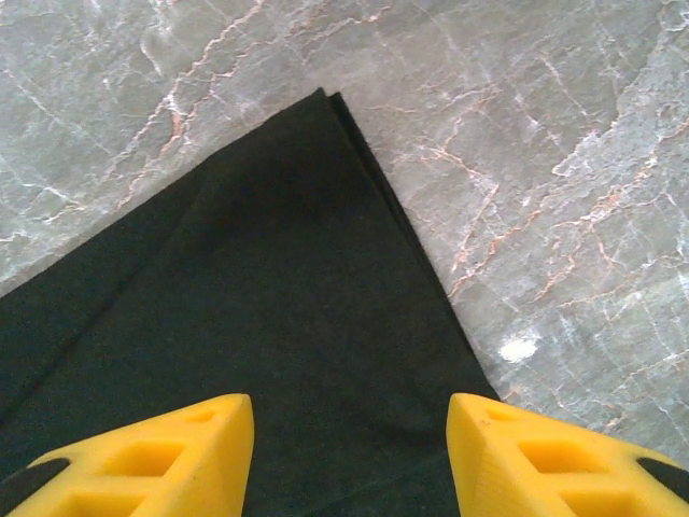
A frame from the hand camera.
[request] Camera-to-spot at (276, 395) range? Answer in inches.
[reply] 6.6 inches
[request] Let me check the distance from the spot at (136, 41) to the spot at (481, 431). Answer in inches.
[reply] 6.3 inches
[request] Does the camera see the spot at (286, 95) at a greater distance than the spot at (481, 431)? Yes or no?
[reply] yes
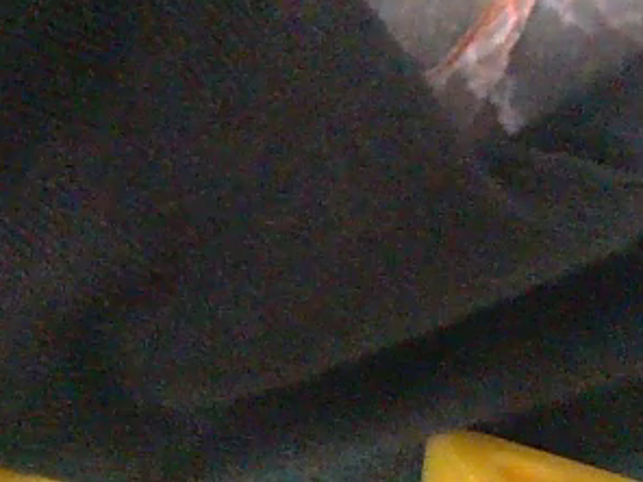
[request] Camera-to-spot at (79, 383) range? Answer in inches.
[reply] 3.2 inches
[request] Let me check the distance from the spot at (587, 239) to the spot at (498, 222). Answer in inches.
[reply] 0.3 inches
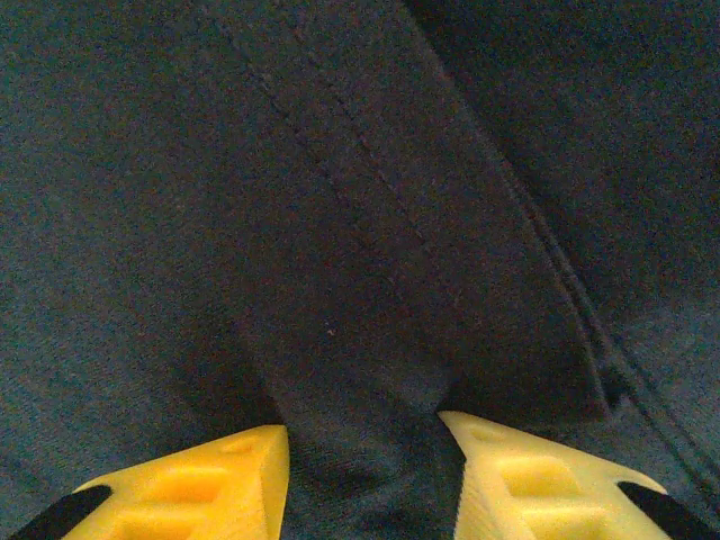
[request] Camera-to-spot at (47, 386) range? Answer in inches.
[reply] 4.2 inches
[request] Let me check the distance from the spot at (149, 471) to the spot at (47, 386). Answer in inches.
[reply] 2.0 inches
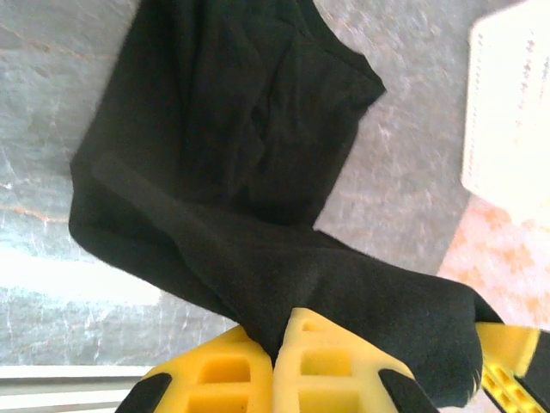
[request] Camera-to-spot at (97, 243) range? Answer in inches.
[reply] 9.0 inches
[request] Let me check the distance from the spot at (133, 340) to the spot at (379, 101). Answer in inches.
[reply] 14.6 inches
